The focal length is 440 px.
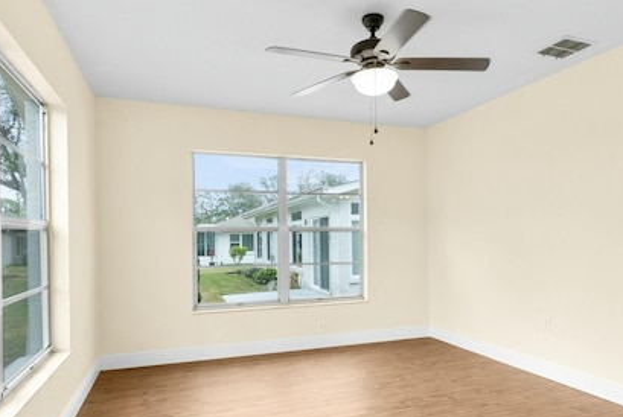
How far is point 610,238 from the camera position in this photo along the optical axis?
345cm

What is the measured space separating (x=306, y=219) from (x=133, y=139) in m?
2.16

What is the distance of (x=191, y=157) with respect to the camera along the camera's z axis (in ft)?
16.9

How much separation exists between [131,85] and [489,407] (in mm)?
4373

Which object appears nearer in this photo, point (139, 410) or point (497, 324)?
point (139, 410)

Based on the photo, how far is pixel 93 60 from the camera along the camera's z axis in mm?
3906

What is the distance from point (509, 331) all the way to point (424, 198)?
7.21 ft

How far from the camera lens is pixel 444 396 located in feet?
11.7

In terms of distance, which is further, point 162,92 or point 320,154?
point 320,154

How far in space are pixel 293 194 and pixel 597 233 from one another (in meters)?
3.37

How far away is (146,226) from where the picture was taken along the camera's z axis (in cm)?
499

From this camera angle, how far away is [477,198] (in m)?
5.05

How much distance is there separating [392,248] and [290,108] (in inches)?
88.2

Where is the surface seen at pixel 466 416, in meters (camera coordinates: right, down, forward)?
(1.20, 1.60, 3.16)

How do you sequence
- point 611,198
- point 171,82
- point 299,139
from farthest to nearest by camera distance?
point 299,139 → point 171,82 → point 611,198

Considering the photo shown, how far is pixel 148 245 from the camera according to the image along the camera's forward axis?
4.98 m

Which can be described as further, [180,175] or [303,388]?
[180,175]

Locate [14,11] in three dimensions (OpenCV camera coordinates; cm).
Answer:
(-148, -98, 244)

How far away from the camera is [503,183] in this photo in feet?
15.3

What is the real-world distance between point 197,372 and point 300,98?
3059 millimetres

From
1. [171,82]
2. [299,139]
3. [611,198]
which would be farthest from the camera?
[299,139]

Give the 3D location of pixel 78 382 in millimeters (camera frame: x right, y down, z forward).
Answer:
(-1888, 1436, 3669)

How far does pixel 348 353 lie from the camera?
5.06m
